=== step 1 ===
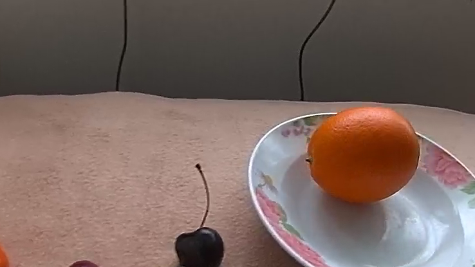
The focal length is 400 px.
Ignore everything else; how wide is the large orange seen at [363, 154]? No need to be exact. 8 cm
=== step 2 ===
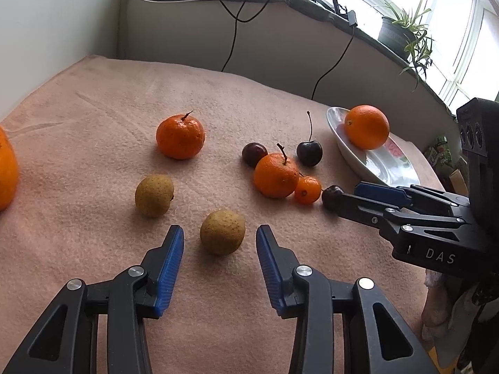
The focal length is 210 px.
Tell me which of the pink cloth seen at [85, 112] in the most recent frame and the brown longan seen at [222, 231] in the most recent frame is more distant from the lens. the pink cloth
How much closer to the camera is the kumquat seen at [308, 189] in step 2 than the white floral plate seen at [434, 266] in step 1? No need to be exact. 7 cm
